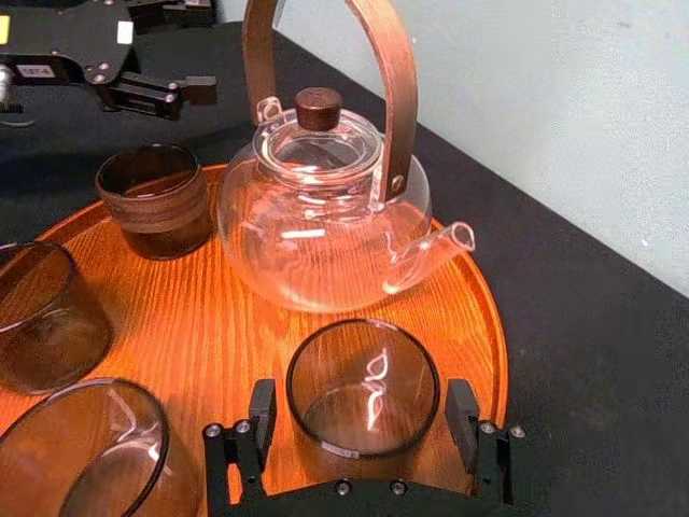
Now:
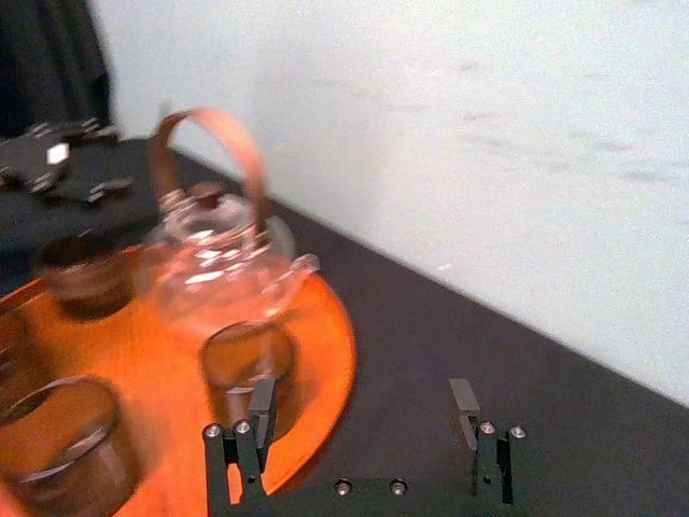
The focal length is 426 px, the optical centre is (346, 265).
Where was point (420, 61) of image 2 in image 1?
out of view
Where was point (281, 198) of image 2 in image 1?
hidden
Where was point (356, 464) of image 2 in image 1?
out of view
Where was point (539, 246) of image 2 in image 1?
out of view
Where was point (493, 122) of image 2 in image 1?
out of view
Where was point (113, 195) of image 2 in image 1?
[196, 95]
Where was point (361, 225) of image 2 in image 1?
[519, 161]
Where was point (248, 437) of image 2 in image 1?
on the gripper
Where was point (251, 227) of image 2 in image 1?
[376, 166]
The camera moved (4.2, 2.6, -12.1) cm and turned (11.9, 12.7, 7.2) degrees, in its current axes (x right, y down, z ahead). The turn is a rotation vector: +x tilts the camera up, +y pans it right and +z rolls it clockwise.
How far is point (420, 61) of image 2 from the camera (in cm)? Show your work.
Same point in image 1: out of view, so can't triangulate
Depth ≈ 39.8 cm
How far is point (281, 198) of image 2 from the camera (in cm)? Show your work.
Same point in image 1: hidden, so can't triangulate
Depth ≈ 64.5 cm
